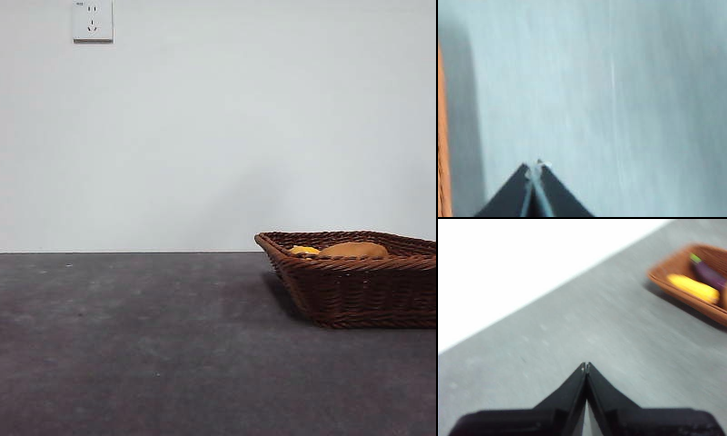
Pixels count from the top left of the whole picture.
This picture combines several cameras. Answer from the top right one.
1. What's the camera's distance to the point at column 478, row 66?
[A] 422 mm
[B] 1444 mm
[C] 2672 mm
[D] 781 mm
A
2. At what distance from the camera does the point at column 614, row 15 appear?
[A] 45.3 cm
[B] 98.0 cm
A
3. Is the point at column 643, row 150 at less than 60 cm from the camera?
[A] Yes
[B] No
A
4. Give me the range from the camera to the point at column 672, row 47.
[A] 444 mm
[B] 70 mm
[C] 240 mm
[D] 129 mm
A
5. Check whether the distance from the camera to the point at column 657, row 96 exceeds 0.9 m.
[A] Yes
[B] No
B
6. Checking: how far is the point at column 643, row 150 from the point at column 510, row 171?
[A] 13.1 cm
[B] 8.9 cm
A
